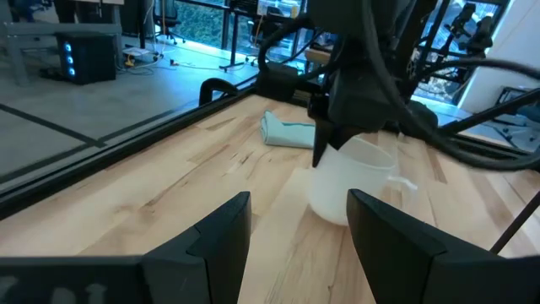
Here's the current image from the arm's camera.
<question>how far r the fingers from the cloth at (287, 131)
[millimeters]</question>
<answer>441 mm.</answer>
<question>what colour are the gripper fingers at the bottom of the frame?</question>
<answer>black</answer>
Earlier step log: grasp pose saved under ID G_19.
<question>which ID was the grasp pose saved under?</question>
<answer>The grasp pose was saved under ID G_19.</answer>
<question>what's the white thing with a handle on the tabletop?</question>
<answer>a mug</answer>
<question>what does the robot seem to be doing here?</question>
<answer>It looks like a robot arm is handling the white mug on the table.</answer>
